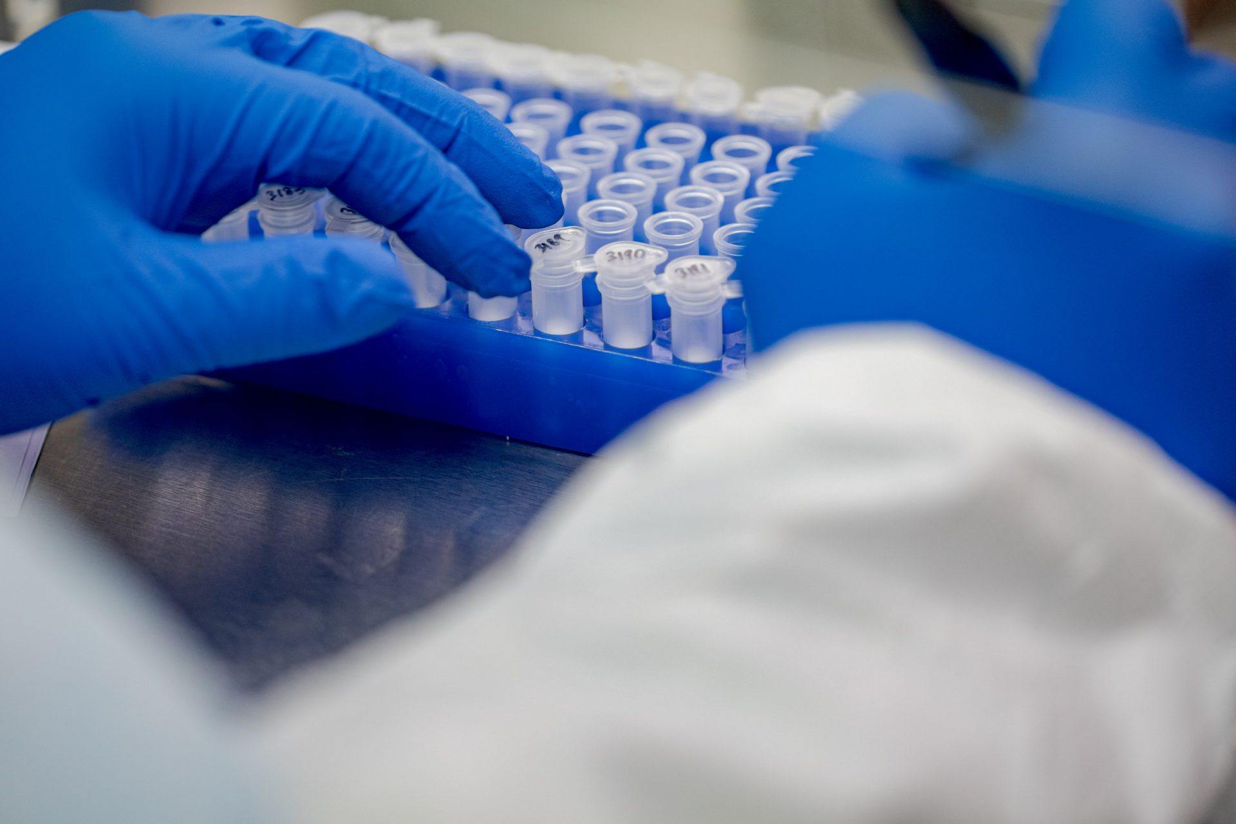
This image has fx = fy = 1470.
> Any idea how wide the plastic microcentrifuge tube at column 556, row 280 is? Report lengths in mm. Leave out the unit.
11
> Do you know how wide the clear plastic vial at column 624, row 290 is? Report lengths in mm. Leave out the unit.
10
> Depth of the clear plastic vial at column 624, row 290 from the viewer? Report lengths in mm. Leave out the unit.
300
